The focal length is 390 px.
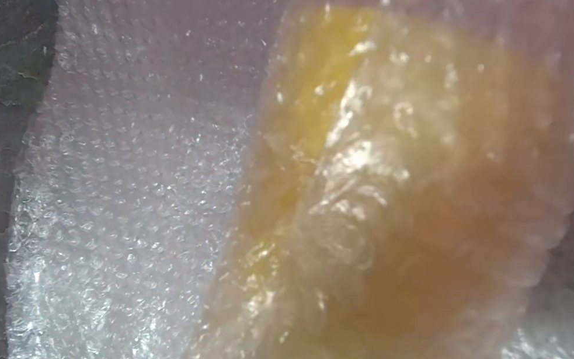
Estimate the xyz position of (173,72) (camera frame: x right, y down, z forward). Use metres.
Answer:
(-0.063, -0.055, 0.231)

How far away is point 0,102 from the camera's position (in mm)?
317

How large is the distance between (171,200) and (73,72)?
0.406 ft

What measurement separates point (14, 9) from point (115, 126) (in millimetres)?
150

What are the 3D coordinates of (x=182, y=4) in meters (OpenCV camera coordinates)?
(-0.059, -0.090, 0.235)

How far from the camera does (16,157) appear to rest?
0.995 ft

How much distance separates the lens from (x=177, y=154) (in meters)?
0.222

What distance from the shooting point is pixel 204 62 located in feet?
0.729

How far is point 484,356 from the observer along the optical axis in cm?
14.3

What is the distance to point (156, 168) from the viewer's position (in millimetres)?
228

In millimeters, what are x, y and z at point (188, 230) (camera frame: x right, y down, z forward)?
(-54, 27, 214)

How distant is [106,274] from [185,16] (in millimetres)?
150

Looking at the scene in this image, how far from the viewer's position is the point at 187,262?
0.696ft

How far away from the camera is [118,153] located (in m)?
0.245

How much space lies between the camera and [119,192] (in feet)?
0.790
